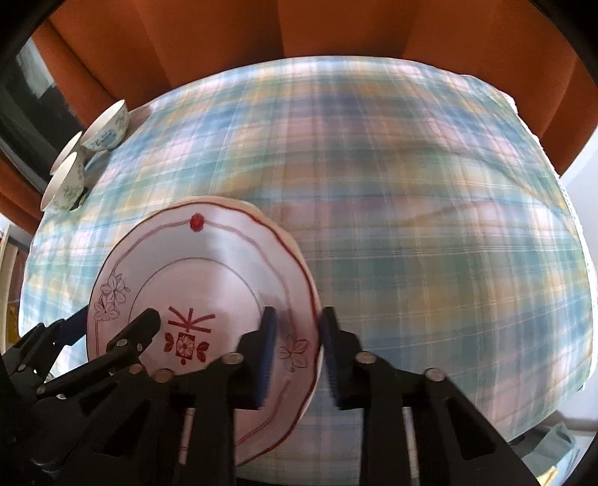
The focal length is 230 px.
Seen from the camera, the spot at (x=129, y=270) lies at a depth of 12.9 centimeters.
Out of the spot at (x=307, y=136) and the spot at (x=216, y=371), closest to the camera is the spot at (x=216, y=371).
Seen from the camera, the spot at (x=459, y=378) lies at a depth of 12.9 centimeters.
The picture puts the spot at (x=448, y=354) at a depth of 13.9 centimeters.
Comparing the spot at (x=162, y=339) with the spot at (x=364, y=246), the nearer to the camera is the spot at (x=162, y=339).
